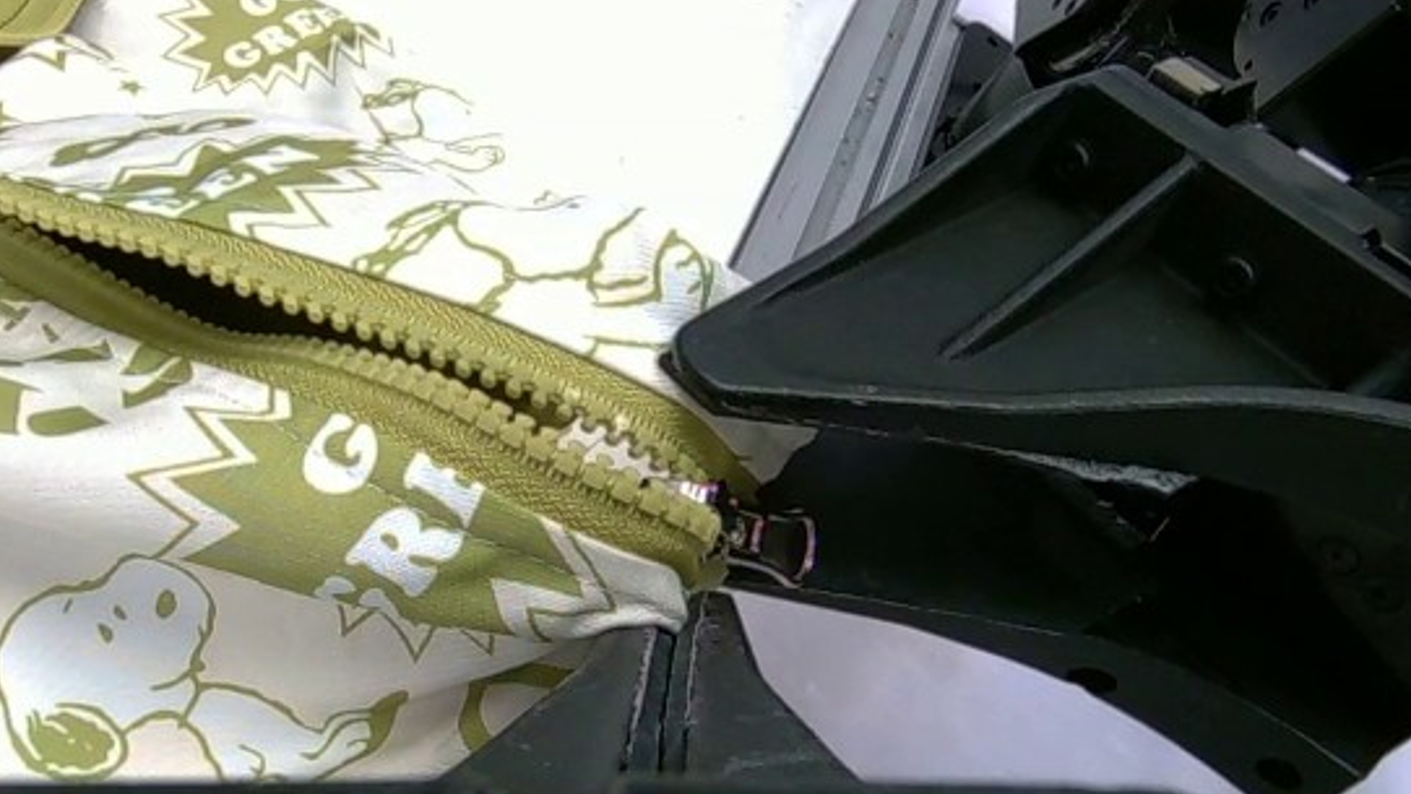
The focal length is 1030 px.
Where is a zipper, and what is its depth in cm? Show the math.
Pixel: (472, 391)
Opposite edges: (299, 393), (351, 274)
Apparent size = √((351 − 299)² + (393 − 274)²) = 130 px
True size ≈ 1.7 cm
Distance = focal length × true size / apparent size = 1030 × 1.7 / 130 = 13.5 cm
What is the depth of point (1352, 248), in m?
0.131
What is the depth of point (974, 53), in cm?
49.7
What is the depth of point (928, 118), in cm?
46.1
